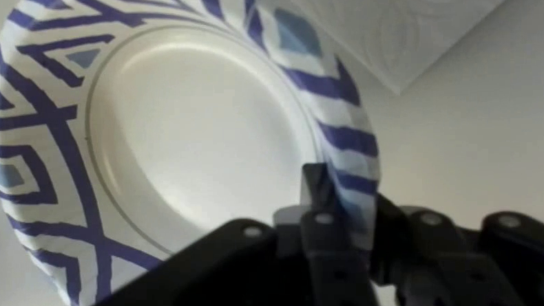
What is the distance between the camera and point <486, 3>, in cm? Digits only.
19.9
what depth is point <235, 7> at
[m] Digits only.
0.130
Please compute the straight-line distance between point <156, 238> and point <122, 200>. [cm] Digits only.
2.3
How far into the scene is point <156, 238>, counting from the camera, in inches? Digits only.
8.7
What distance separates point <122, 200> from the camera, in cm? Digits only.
21.7
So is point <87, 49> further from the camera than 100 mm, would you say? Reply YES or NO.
YES
